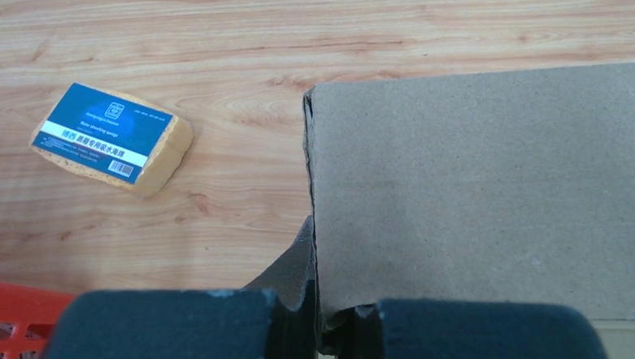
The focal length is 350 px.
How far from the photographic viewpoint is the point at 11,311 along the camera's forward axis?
0.195m

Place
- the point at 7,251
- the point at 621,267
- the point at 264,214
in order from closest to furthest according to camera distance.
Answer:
the point at 621,267 → the point at 264,214 → the point at 7,251

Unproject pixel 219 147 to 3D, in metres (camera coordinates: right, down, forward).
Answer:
(-0.082, -0.027, 0.297)

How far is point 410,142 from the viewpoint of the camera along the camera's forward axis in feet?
0.287

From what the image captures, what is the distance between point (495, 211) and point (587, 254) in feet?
0.071

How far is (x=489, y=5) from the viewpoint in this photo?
1.007ft

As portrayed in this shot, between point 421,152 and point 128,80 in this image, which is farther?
point 128,80

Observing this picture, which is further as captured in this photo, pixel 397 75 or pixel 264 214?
pixel 397 75

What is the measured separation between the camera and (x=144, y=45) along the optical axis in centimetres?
34.6

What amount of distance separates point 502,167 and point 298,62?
0.847 ft

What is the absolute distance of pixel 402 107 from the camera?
92mm

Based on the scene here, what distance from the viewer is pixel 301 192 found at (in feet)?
0.896

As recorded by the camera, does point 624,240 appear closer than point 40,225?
Yes

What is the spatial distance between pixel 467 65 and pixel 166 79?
26.7cm

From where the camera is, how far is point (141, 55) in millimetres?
342

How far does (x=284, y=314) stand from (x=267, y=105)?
279 millimetres

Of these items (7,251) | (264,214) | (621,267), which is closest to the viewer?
(621,267)

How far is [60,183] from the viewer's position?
0.307 m

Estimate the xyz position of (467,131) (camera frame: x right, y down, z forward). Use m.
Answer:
(0.038, -0.012, 0.089)

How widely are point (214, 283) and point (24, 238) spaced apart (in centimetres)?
17.0

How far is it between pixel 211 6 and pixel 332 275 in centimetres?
35.1

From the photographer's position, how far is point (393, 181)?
0.277 ft

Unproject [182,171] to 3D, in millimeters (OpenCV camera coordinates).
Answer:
(-111, -6, 294)
